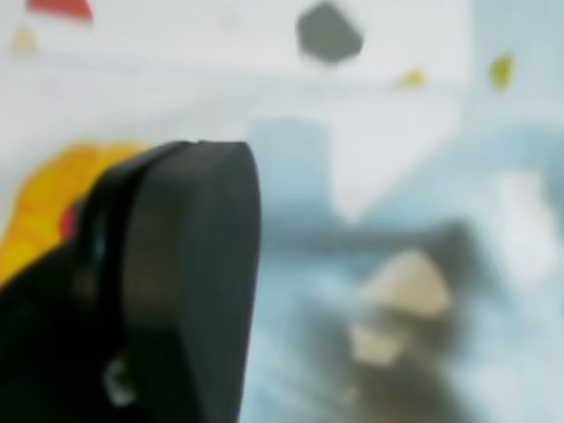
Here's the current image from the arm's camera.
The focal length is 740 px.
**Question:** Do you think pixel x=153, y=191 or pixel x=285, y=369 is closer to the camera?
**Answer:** Pixel x=153, y=191

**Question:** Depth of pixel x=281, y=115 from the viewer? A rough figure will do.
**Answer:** 15 centimetres

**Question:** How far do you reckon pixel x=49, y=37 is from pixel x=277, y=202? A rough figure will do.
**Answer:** 6 centimetres

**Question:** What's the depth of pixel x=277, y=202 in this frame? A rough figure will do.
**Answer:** 15 centimetres

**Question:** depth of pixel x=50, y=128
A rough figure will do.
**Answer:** 15 centimetres

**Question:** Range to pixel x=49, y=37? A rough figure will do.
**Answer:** 16 centimetres

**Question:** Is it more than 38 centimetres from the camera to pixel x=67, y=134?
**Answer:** No

